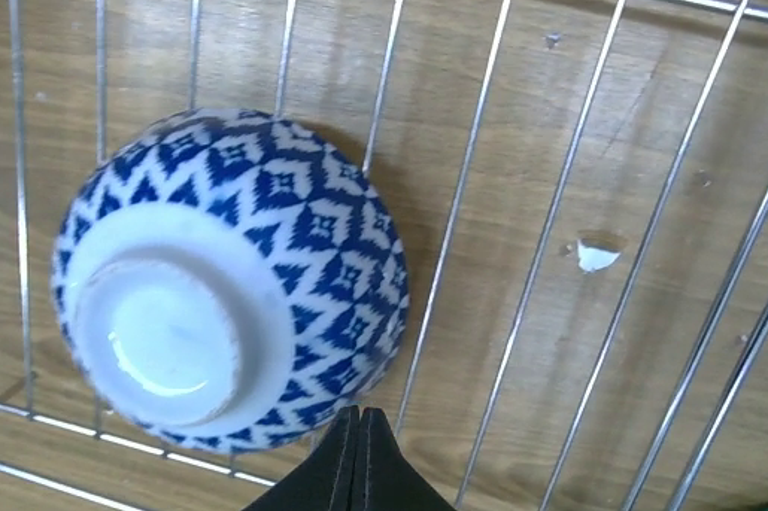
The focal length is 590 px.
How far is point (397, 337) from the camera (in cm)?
19.6
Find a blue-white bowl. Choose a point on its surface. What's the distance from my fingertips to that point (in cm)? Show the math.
Where the fingertips would meet: at (361, 421), depth ≈ 14.9 cm
Blue-white bowl: at (230, 277), depth ≈ 15.0 cm
Forward = object depth − fingertip depth = 15.0 − 14.9 = 0.1 cm
Right of the fingertips ≈ -3.4 cm
Down from the fingertips ≈ -3.7 cm
Straight-line distance = √(forward² + right² + down²) = √(0.1² + (-3.4)² + (-3.7)²) = 5.0 cm
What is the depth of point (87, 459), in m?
0.280
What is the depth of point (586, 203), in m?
0.202
